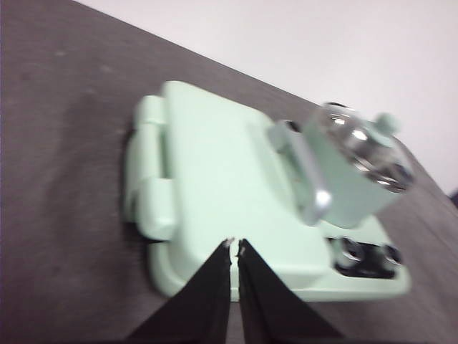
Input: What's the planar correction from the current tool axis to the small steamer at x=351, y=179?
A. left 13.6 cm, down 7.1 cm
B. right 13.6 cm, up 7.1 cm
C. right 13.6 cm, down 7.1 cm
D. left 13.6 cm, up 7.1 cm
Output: C
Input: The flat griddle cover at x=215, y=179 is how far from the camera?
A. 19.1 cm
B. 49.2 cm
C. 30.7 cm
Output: C
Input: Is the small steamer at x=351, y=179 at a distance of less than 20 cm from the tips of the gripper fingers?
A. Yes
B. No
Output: B
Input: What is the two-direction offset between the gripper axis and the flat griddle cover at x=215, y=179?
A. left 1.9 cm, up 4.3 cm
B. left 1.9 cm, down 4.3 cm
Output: B
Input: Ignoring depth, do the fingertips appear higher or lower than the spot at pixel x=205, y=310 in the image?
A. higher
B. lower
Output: A
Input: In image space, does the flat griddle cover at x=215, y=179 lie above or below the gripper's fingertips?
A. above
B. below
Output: A
